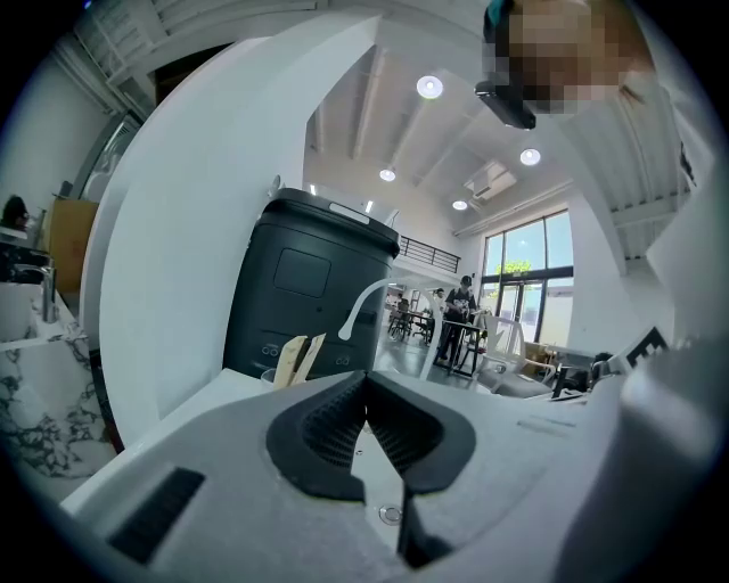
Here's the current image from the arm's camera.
Tell me how far into the scene the spot at (497,276) sits, measured from the camera. In cm, please. Digits only. -> 508.4
What is the distance between the camera and the dark grey bin near (299,285) (cm)? Digits only. -> 49.6
Work out how far the white curved tap near (343,331) is from the camera's viewpoint. In cm, please. Digits only. -> 40.3
Depth of the spot at (456,328) from the viewer (cm)? Digits only. -> 250.5
